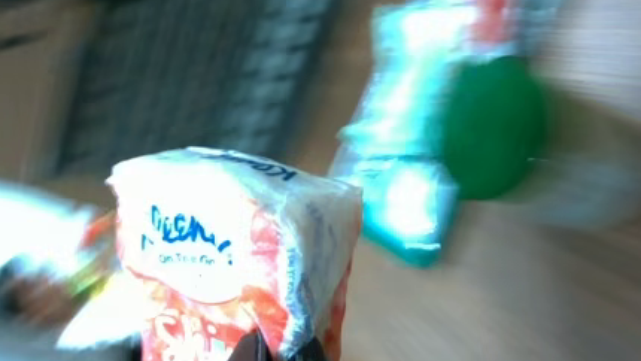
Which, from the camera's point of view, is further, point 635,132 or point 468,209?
point 468,209

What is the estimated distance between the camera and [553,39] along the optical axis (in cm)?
30.0

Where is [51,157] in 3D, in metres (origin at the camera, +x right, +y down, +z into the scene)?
(-0.292, -0.025, 0.499)

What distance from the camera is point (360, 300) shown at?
0.406 meters

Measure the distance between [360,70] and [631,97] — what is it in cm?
27.6

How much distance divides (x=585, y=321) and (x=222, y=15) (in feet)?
1.445

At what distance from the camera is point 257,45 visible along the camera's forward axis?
0.555 meters

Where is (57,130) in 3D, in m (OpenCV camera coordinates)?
(-0.281, -0.053, 0.492)

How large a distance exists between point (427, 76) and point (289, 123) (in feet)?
0.978

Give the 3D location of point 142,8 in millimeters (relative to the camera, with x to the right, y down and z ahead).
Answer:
(-183, -177, 480)

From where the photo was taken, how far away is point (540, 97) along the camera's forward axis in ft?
0.698

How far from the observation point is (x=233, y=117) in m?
0.577

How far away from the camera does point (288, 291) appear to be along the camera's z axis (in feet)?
0.283

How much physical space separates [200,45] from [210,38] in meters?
0.014

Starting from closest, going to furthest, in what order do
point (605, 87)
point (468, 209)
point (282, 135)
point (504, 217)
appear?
point (605, 87), point (504, 217), point (468, 209), point (282, 135)

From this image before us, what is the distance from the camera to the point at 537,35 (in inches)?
12.22

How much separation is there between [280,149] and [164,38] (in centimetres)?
20.1

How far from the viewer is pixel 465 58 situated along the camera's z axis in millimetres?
324

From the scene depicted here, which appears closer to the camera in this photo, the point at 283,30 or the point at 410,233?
the point at 410,233

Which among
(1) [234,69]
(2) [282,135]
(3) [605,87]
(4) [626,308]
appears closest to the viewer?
(4) [626,308]

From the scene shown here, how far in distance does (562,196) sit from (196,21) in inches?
16.19

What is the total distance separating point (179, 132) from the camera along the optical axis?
554mm

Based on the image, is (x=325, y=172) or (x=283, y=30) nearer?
(x=325, y=172)
